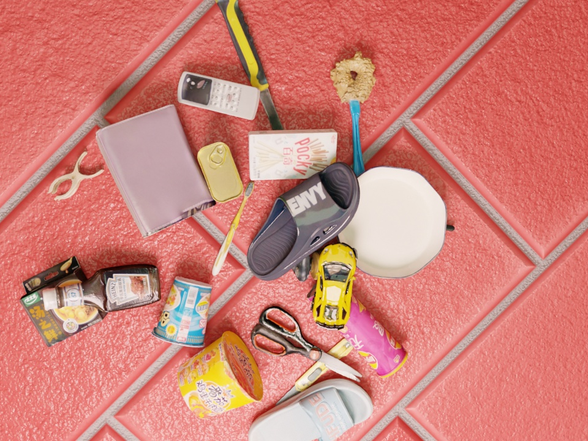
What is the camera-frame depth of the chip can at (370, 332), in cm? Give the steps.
Edge pixels: (350, 305), (405, 362)
Real size parallel to the image plane ≈ 14.8 cm
Size in pixels = √((405 − 350)² + (362 − 305)²) = 79 px
Focal length ≈ 560 px
Depth = focal length × real size / size in pixels = 560 × 14.8 / 79 = 104.9 cm
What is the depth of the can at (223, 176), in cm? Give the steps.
Edge pixels: (209, 144), (230, 200)
Real size parallel to the image plane ≈ 10.7 cm
Size in pixels = √((230 − 209)² + (200 − 144)²) = 60 px
Depth = focal length × real size / size in pixels = 560 × 10.7 / 60 = 99.9 cm
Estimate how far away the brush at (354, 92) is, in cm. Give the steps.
Edge pixels: (337, 62), (364, 171)
Real size parallel to the image plane ≈ 20.7 cm
Size in pixels = √((364 − 337)² + (171 − 62)²) = 112 px
Depth = focal length × real size / size in pixels = 560 × 20.7 / 112 = 103.5 cm
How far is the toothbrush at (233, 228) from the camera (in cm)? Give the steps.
Edge pixels: (253, 181), (213, 275)
Real size parallel to the image plane ≈ 19.0 cm
Size in pixels = √((253 − 213)² + (275 − 181)²) = 102 px
Depth = focal length × real size / size in pixels = 560 × 19.0 / 102 = 104.3 cm
